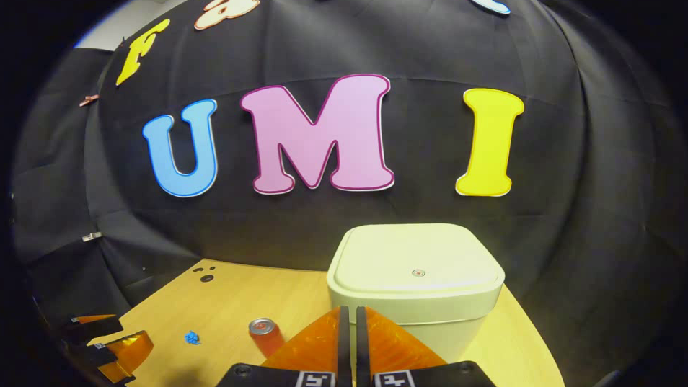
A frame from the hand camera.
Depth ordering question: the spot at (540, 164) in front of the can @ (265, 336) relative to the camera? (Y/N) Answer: N.
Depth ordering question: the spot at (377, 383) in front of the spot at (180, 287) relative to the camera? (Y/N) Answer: Y.
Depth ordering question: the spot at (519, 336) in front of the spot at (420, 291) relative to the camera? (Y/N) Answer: N.
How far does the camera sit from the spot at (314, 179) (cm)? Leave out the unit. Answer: 55.2
